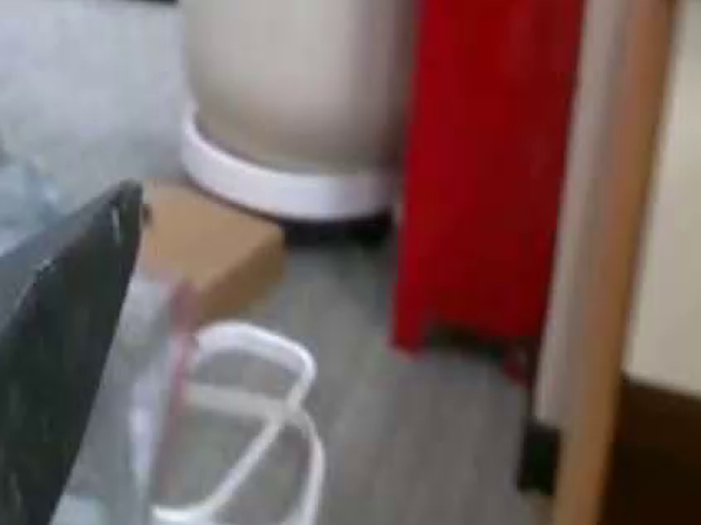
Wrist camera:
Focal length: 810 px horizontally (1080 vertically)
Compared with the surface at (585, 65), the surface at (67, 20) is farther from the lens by 49.3 inches.
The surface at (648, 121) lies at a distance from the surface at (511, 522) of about 18.0 inches.
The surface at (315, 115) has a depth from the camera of 39.8 inches.
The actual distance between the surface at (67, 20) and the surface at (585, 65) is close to 61.3 inches.
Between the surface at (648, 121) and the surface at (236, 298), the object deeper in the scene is the surface at (236, 298).
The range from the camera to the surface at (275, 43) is 38.7 inches.
